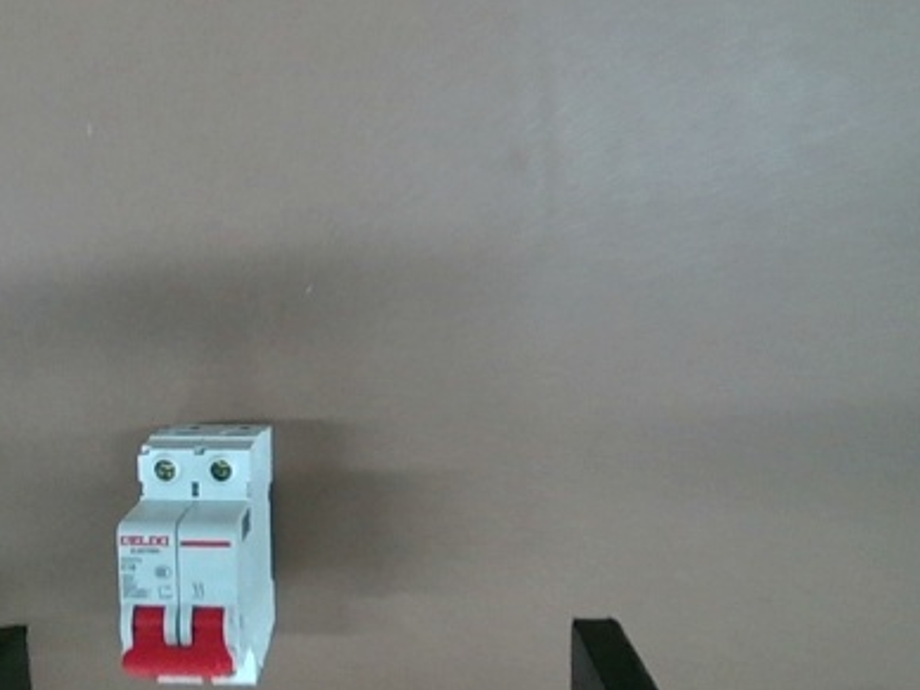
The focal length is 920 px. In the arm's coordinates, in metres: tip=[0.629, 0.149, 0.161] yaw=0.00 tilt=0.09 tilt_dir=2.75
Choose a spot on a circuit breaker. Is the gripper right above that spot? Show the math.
Circuit breaker: at (195, 539)
Where the gripper would land: (366, 431)
Offset right in the image ≈ -0.047 m
Offset up in the image ≈ -0.019 m
Image right, in the arm's axes = (cos(yaw), sin(yaw)) = (cos(0.00), sin(0.00)) = (1.000, 0.000)
Image up, in the arm's axes = (-sin(yaw), cos(yaw)) = (0.000, 1.000)
Move = offset right × image right + offset up × image up = -0.047 × (1.000, 0.000) + (-0.019) × (0.000, 1.000) = (-0.047, -0.019) m
Goal = tip + move = (0.629, 0.149) + (-0.047, -0.019) = (0.582, 0.130) m
Length of the move = √((-0.047)² + (-0.019)²) = 0.051 m
Lined up (within 0.02 m)? 0.051 ≥ 0.02, so no
